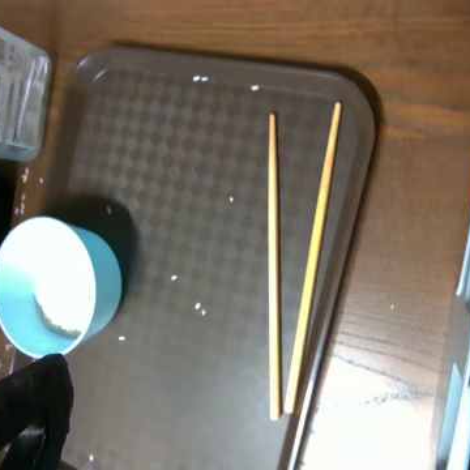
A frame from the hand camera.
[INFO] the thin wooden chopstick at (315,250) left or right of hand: right
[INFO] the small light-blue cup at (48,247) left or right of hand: left
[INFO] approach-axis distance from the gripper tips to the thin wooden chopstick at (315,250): 22.0 cm
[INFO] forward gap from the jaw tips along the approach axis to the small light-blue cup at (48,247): 27.0 cm
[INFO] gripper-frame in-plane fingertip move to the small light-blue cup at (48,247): left by 22.4 cm / down by 10.0 cm
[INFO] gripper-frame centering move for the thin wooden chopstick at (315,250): right by 1.6 cm / down by 7.6 cm
